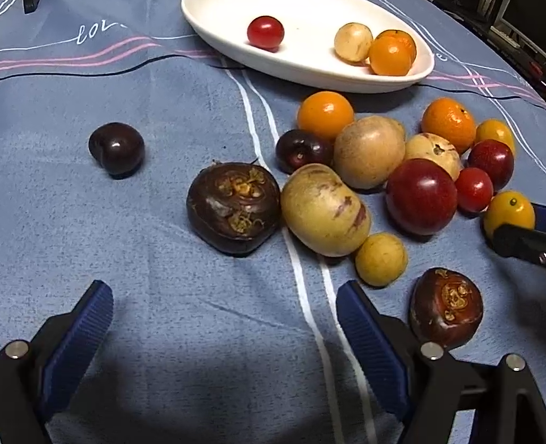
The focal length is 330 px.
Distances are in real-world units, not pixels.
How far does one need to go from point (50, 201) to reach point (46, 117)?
0.076 meters

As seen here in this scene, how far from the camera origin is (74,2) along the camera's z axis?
0.283m

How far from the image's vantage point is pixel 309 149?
171 millimetres

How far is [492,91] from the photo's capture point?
318 mm

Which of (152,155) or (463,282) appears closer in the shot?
(463,282)

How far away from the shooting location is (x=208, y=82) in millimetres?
211

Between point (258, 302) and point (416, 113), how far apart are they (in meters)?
0.213

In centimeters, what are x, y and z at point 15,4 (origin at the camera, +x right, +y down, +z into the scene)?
(-36.8, -31.9, 28.5)

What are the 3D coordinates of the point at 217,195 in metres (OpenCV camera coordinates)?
(-0.024, -0.012, 0.138)

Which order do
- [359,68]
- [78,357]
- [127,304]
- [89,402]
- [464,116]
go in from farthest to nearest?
1. [359,68]
2. [464,116]
3. [127,304]
4. [89,402]
5. [78,357]

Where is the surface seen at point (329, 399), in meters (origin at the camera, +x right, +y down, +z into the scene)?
(0.025, 0.072, 0.118)

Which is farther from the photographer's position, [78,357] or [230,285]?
[230,285]

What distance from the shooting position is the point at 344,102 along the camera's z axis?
187mm

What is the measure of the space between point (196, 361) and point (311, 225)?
7.1cm

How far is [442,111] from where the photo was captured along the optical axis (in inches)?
8.24

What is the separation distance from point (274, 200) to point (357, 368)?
0.275 ft

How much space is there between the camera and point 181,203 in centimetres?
15.9

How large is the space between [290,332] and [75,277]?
0.317 feet

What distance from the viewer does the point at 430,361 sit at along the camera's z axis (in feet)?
0.243

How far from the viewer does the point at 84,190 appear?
0.151 meters

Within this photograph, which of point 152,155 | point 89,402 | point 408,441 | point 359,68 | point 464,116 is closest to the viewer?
point 408,441

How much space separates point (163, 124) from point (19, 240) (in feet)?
0.367

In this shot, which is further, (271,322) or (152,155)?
(152,155)
